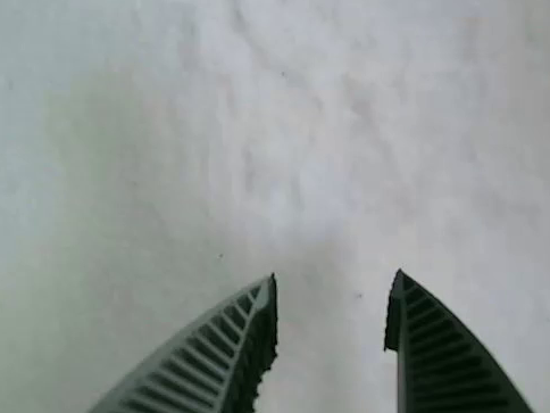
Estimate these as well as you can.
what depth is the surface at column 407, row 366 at Approximately 9.5 centimetres.
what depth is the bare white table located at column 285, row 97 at Approximately 16.9 centimetres.
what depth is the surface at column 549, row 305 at Approximately 13.8 centimetres.
